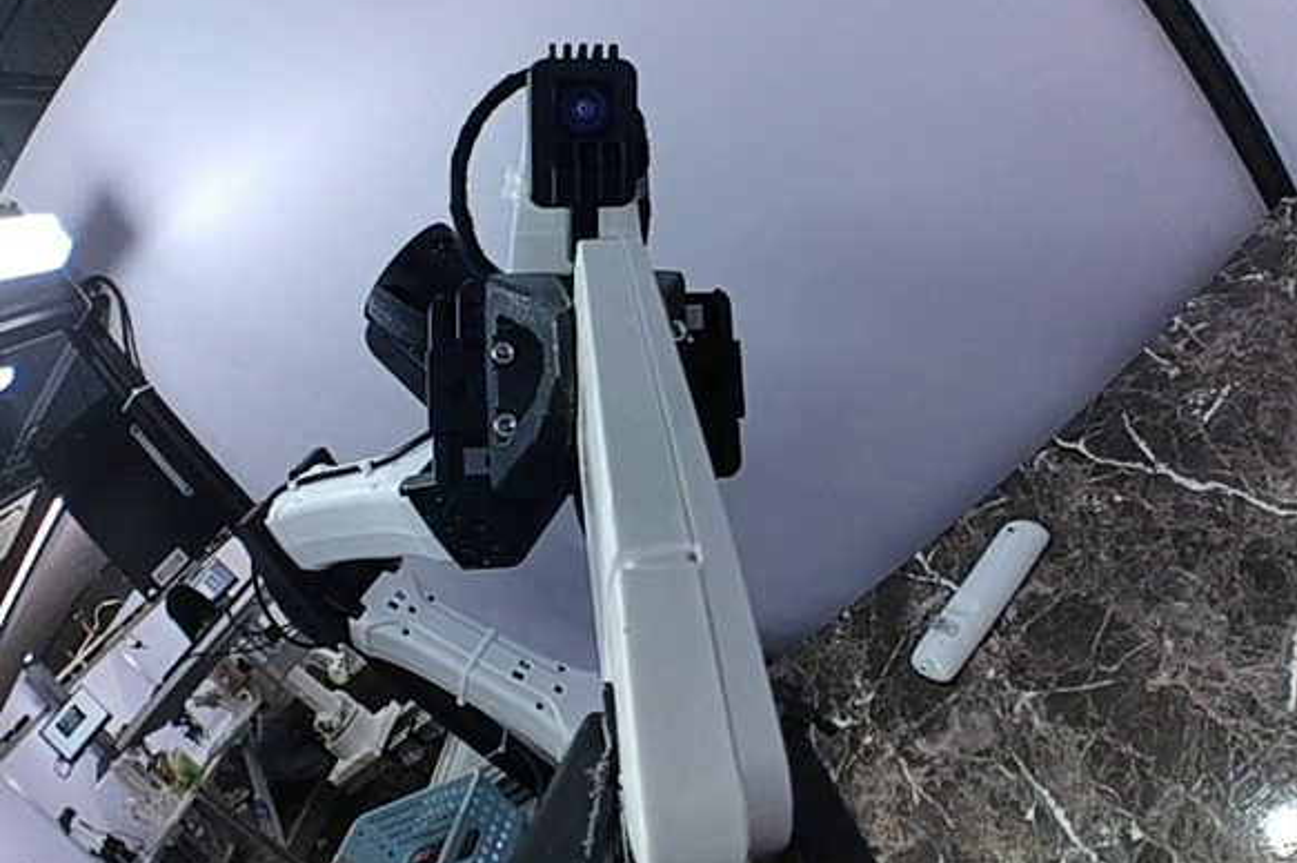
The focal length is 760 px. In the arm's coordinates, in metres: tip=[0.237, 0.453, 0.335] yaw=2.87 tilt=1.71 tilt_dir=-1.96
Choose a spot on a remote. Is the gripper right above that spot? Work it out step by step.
Remote: pixel (661, 623)
Where the gripper would land: below the image
Gap right in the image ~ 0.014 m
Gap up in the image ~ -0.004 m
Image right, in the arm's axes = (cos(yaw), sin(yaw)) = (cos(2.87), sin(2.87)) = (-0.963, 0.268)
Image up, in the arm's axes = (-sin(yaw), cos(yaw)) = (-0.268, -0.963)
Move = gap right * image right + gap up * image up = 0.014 * (-0.963, 0.268) + (-0.004) * (-0.268, -0.963) = (-0.012, 0.008) m
Goal = tip + move = (0.237, 0.453) + (-0.012, 0.008) = (0.225, 0.461) m
Distance to move = sqrt((-0.012)**2 + 0.008**2) = 0.014 m
Lined up (within 0.02 m)? 0.014 < 0.02, so yes
